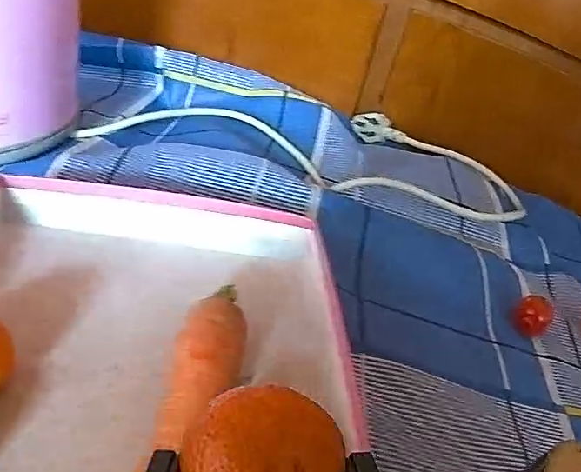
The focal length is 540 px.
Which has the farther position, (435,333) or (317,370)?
(435,333)

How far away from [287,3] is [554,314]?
1.183 feet

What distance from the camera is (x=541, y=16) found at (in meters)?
0.461

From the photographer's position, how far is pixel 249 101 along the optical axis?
50.2 cm

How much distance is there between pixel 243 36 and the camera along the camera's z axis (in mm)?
497

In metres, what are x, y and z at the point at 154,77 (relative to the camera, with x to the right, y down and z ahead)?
(-0.128, -0.157, 0.492)

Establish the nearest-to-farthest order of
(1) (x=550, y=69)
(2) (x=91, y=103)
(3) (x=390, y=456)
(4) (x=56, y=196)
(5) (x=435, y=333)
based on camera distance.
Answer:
(3) (x=390, y=456) < (4) (x=56, y=196) < (5) (x=435, y=333) < (2) (x=91, y=103) < (1) (x=550, y=69)

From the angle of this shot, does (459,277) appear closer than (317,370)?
No

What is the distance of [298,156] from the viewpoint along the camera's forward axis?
1.447 feet

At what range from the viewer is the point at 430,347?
29.2 cm

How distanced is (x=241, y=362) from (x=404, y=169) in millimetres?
292

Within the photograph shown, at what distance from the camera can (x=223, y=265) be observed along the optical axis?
29.1cm

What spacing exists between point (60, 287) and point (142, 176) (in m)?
0.117

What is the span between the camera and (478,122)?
52.8cm

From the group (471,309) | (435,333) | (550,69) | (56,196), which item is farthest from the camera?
(550,69)

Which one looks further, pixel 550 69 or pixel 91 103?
pixel 550 69

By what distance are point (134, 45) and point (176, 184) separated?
211 mm

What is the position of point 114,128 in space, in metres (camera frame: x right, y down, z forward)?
(-0.136, -0.088, 0.400)

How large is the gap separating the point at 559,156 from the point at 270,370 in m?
0.457

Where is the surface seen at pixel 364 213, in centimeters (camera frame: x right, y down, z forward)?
(5.1, -1.6, 36.3)

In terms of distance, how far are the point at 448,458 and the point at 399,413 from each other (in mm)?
33

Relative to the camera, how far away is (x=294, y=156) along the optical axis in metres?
0.450

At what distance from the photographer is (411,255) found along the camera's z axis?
0.355 metres
